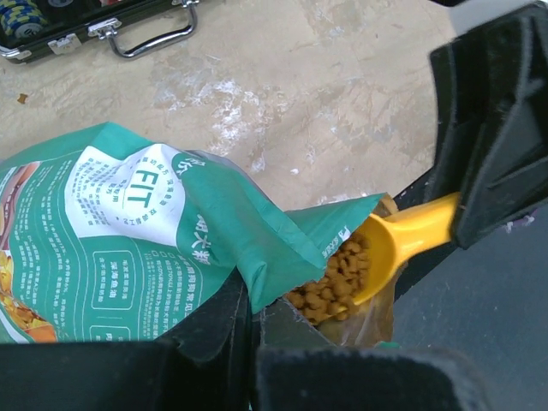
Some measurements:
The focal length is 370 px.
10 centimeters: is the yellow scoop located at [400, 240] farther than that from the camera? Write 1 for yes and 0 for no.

1

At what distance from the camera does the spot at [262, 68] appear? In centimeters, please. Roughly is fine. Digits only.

46

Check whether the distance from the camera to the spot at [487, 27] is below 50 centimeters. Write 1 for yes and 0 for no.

1

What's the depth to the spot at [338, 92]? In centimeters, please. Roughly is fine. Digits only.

48

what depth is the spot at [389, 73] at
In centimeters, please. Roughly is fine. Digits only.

50

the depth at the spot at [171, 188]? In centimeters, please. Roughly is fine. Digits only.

16

